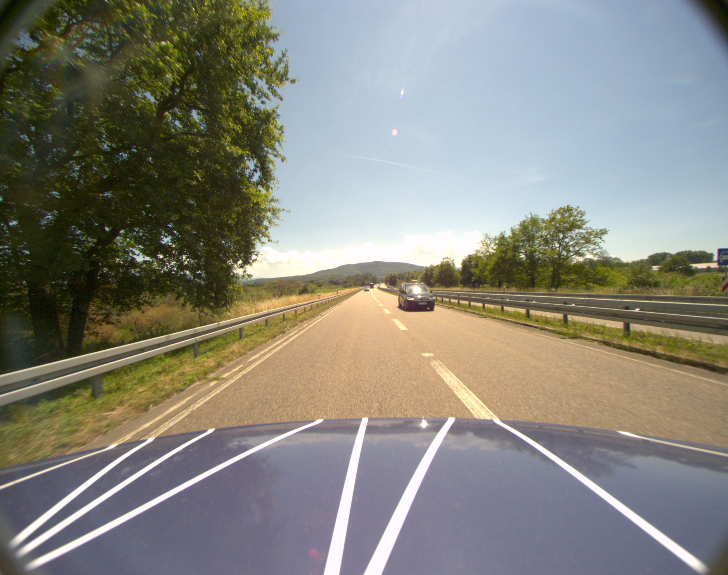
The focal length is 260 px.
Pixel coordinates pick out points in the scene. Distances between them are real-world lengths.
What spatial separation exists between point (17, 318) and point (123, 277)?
18.0 feet

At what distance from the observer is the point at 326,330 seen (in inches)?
394

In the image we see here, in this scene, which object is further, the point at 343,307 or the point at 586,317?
the point at 343,307

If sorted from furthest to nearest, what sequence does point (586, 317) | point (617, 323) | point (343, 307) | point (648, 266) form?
point (648, 266) → point (343, 307) → point (586, 317) → point (617, 323)

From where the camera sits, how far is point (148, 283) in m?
10.4

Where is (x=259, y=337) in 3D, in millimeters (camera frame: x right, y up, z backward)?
(-3470, -1537, -8332)

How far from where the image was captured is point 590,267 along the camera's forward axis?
116 ft

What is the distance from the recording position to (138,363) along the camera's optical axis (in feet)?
13.4

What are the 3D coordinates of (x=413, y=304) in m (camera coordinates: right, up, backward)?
(3.42, -0.99, -18.26)

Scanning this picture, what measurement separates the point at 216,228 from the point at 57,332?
720cm

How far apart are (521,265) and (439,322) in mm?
36723

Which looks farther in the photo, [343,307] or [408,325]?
[343,307]

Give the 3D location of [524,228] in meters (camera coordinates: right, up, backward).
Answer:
(24.12, 9.39, -38.70)

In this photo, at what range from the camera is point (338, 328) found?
414 inches

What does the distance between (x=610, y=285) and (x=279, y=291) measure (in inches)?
2079

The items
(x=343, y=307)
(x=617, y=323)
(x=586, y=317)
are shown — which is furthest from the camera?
(x=343, y=307)

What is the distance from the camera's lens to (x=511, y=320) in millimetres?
10703

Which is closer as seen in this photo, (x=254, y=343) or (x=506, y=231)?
(x=254, y=343)

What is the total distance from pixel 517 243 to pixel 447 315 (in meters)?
40.2

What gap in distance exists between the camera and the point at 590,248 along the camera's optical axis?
3763 centimetres

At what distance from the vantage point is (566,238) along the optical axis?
112 ft

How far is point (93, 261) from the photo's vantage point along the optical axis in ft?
29.7

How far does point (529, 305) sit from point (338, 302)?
19.3 meters
